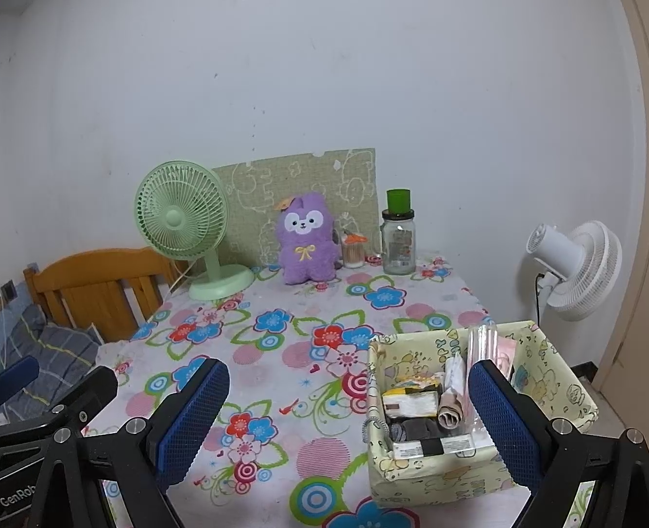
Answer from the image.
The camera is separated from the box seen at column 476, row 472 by 16.0 centimetres.
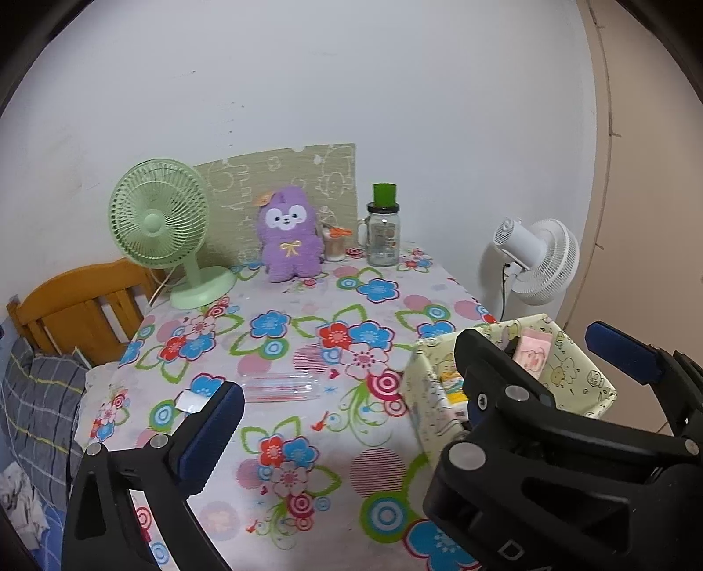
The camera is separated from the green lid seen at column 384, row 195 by 54.6 centimetres.
